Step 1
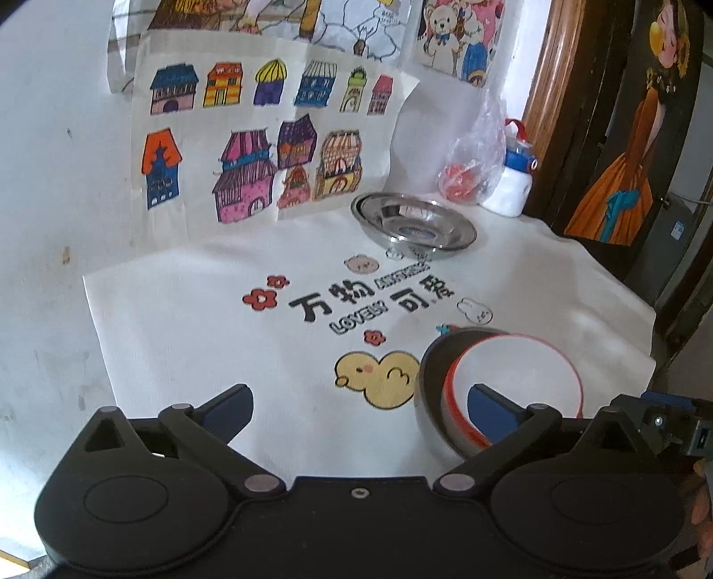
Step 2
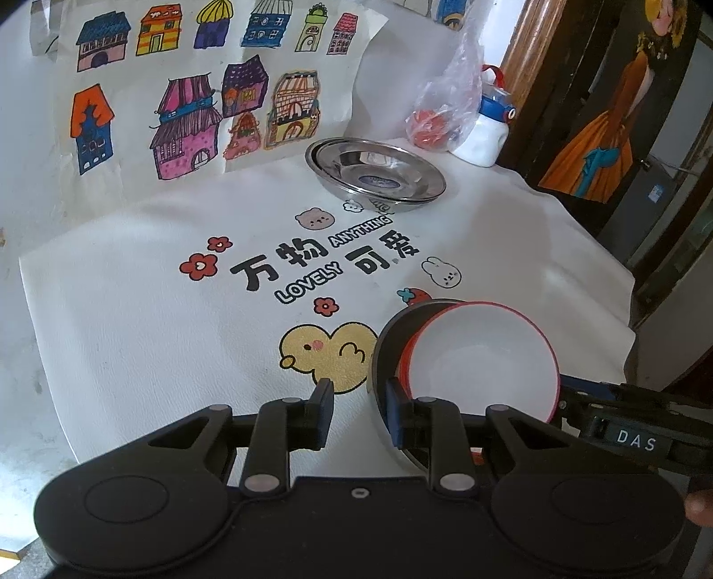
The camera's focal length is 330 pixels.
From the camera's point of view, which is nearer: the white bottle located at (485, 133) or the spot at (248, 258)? spot at (248, 258)
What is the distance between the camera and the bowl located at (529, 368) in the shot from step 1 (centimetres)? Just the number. 18.8
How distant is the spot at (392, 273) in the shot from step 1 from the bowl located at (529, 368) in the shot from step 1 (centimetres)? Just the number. 20.1
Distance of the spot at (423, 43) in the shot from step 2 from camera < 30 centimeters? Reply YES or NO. NO
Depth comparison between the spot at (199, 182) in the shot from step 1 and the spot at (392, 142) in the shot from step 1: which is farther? spot at (392, 142) in the shot from step 1
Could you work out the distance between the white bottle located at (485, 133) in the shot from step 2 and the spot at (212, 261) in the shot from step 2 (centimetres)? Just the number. 49.7
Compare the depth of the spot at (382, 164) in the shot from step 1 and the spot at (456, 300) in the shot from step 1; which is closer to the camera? spot at (456, 300) in the shot from step 1
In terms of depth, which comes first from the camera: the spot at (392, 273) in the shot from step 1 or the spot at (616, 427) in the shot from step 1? spot at (616, 427) in the shot from step 1
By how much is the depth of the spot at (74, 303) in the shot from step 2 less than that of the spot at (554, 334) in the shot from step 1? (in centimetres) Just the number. 15.2
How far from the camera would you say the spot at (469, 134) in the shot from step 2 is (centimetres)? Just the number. 50.4
